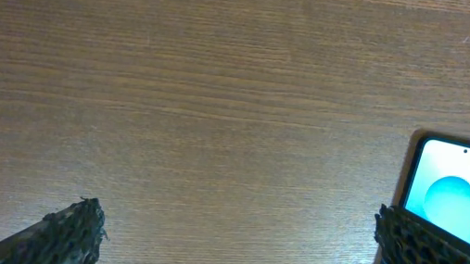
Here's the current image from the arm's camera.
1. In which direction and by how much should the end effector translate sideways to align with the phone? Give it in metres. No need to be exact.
right 0.18 m
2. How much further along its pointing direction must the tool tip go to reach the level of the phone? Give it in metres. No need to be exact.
approximately 0.14 m
